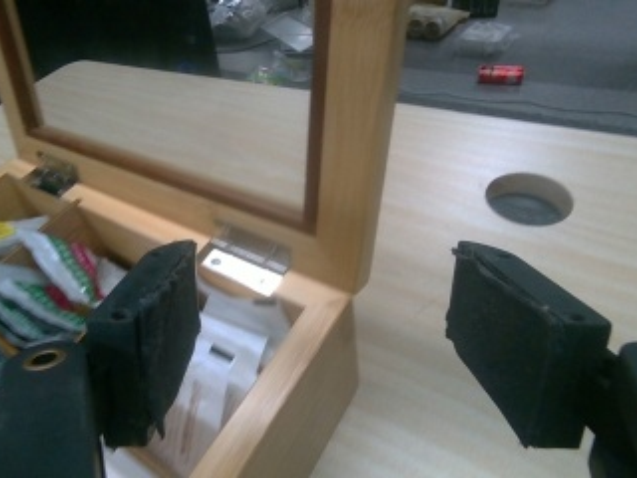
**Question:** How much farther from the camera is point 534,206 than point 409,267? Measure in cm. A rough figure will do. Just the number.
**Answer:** 4

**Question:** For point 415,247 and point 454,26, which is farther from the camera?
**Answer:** point 454,26

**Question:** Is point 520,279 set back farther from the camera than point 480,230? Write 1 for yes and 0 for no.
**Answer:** 0

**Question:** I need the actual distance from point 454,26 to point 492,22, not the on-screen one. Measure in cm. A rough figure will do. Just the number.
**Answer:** 15

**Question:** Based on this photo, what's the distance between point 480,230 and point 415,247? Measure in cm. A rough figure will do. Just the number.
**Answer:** 4

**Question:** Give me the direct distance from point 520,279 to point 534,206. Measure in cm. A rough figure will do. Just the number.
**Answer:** 24

